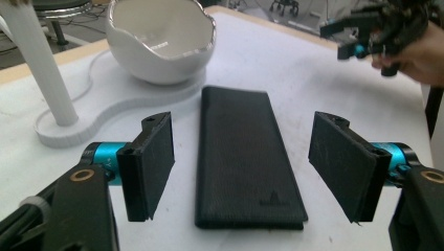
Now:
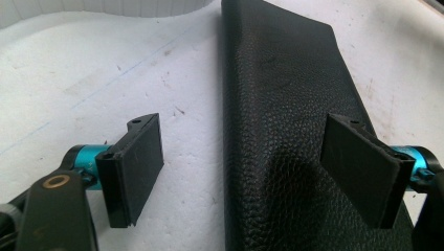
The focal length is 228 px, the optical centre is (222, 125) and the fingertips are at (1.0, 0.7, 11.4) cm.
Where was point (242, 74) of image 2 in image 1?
[208, 123]
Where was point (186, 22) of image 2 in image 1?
[184, 104]
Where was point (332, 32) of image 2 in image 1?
[266, 97]
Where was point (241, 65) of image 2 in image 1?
[207, 120]
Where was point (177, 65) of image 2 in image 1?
[178, 126]
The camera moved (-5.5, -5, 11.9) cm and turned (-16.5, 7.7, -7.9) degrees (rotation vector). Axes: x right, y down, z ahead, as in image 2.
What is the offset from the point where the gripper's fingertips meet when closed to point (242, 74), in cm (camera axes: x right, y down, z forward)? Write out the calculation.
Same point in image 1: (208, 123)
Lens distortion: small
Without the rotation = (208, 123) rotated by (16.5, -7.7, 7.9) degrees = (180, 50)
Parallax in x = 180 - 242 = -62 px
Pixels from centre = 180 - 222 = -42 px
Depth = (focal length * move right - pixels from centre * move ahead) / parallax = (228 * (-5.5) - (-42) * 11.9) / (-62) = (-1254 - (-499.8)) / (-62) = -754.2 / (-62) = 12.2 cm
Right of the camera = (x - centre x) * depth / focal length = (242 - 222) * 12.2 / 228 = 1.1 cm
Down from the camera = (y - centre y) * depth / focal length = (74 - 125) * 12.2 / 228 = -2.7 cm
Offset = (right, down, depth) - fingertips = (1.1, -2.7, 12.2) - (1.0, 0.7, 11.4) = (0.1, -3.4, 0.8) cm
Would closing now pinch that exact spot? no
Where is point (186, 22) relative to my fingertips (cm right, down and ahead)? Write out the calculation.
Same point in image 1: (184, 104)
Lens distortion: small
Without the rotation = (184, 104) rotated by (16.5, -7.7, 7.9) degrees = (156, 24)
Parallax in x = 156 - 186 = -30 px
Pixels from centre = 156 - 222 = -66 px
Depth = (focal length * move right - pixels from centre * move ahead) / parallax = (228 * (-5.5) - (-66) * 11.9) / (-30) = (-1254 - (-785.4)) / (-30) = -468.6 / (-30) = 15.6 cm
Right of the camera = (x - centre x) * depth / focal length = (186 - 222) * 15.6 / 228 = -2.5 cm
Down from the camera = (y - centre y) * depth / focal length = (22 - 125) * 15.6 / 228 = -7.0 cm
Offset = (right, down, depth) - fingertips = (-2.5, -7.0, 15.6) - (1.0, 0.7, 11.4) = (-3.5, -7.7, 4.2) cm
Would closing now pinch that exact spot? no
